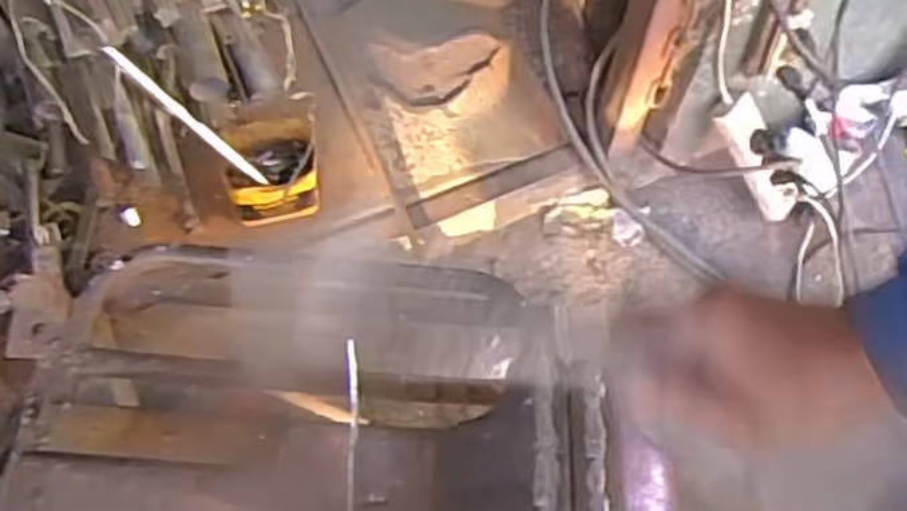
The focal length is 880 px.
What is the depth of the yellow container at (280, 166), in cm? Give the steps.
Opposite edges: (268, 118), (268, 223)
Physical span ≈ 14.5 cm
Apparent span = 223 - 118 = 105 px
Depth = focal length · physical span / apparent span = 880 · 14.5 / 105 = 121.5 cm
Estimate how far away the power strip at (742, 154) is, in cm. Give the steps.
Opposite edges: (731, 105), (786, 217)
Physical span ≈ 17.9 cm
Apparent span = √((786 - 731)² + (217 - 105)²) = 125 px
Depth = focal length · physical span / apparent span = 880 · 17.9 / 125 = 126.0 cm
